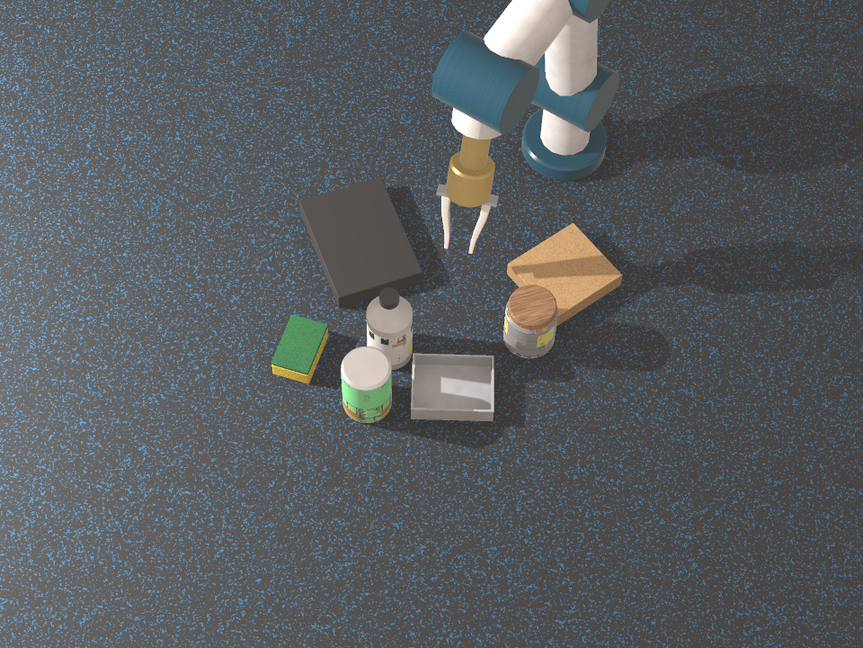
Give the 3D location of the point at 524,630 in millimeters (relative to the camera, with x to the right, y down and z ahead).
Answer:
(131, 432, 2500)

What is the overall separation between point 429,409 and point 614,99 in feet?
2.260

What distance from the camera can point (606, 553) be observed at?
100.86 inches

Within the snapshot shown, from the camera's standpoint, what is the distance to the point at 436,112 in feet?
9.751

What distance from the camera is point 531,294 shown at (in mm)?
2672

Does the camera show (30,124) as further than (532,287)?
Yes

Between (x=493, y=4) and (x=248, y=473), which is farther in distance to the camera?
(x=493, y=4)

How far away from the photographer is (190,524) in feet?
8.453

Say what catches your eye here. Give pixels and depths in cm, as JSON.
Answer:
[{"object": "tray", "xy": [452, 387], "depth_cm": 269.7}, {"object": "box", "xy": [566, 271], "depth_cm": 277.6}]

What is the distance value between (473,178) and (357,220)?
0.994 ft

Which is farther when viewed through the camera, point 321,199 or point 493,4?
point 493,4

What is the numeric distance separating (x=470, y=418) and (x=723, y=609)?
46.6cm

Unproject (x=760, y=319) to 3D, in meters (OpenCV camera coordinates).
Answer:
(0.515, -0.008, 2.772)

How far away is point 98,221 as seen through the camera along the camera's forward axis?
2.848 metres

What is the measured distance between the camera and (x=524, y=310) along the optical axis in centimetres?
265.7

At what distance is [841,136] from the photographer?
2959mm

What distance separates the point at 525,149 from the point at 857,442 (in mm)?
712

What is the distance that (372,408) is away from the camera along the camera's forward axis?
103.29 inches
